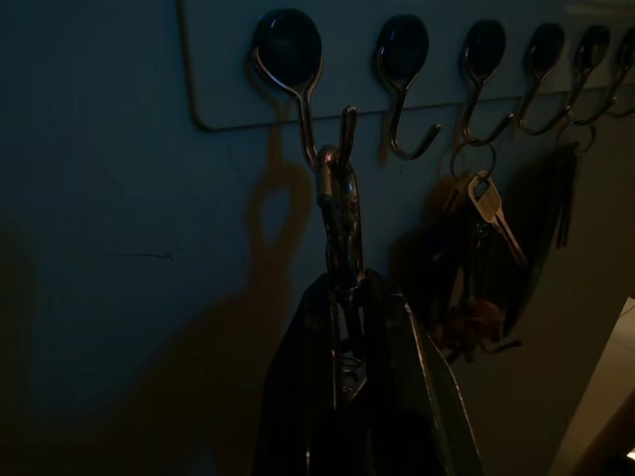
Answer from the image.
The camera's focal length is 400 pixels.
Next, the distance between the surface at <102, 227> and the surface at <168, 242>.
1.7 centimeters.
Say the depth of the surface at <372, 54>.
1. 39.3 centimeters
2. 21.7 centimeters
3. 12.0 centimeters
3
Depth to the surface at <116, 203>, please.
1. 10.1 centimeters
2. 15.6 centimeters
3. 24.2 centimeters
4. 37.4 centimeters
1
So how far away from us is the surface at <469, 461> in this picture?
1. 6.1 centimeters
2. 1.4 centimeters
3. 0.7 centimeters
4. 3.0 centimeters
1
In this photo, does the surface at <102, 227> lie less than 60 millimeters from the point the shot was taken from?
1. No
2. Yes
1
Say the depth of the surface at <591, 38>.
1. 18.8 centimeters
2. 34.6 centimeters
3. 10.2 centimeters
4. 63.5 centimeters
1
